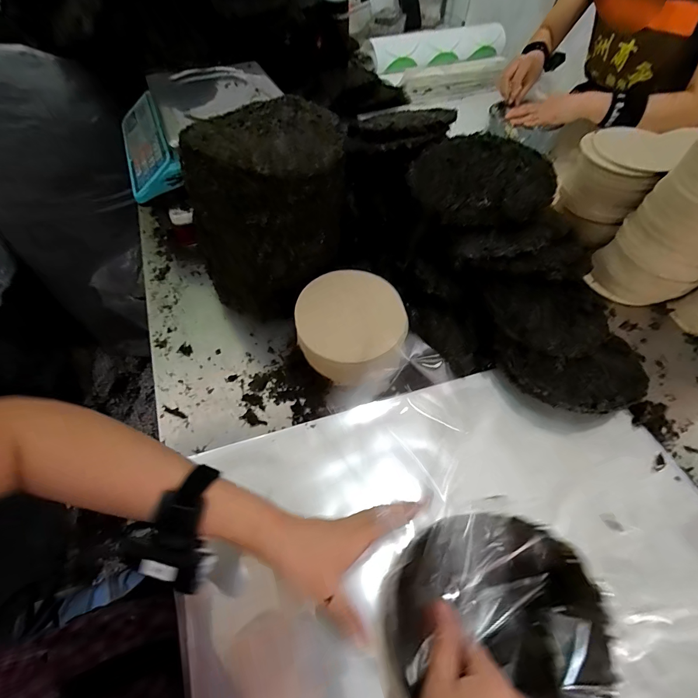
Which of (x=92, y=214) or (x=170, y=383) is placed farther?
(x=92, y=214)

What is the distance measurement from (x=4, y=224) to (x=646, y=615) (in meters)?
1.50

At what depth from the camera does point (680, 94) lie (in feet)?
2.62

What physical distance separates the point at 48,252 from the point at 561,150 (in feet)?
4.80

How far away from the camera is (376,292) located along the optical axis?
0.49 metres

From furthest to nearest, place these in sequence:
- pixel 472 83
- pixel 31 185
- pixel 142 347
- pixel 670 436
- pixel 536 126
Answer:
pixel 142 347
pixel 472 83
pixel 31 185
pixel 536 126
pixel 670 436

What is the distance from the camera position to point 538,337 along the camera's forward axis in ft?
1.60

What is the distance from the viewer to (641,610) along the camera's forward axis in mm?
304

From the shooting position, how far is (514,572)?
332 mm

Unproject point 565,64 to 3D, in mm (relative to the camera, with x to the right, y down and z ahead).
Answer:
(649, -852, 1082)

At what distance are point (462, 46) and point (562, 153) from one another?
628mm

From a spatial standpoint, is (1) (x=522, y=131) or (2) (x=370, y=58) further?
(2) (x=370, y=58)

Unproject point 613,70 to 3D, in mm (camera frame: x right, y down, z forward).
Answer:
(674, -711, 922)

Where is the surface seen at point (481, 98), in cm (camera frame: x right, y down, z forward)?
(39.6, -74.8, 107.8)

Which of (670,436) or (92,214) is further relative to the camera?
(92,214)

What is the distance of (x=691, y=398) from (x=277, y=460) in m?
0.58

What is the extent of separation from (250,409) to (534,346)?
396 millimetres

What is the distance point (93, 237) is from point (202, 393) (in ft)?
2.96

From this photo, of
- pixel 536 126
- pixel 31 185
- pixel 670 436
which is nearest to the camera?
pixel 670 436

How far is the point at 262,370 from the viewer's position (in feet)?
1.74

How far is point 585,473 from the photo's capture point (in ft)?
1.41

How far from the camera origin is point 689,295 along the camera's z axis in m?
0.59

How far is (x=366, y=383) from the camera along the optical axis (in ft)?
1.64
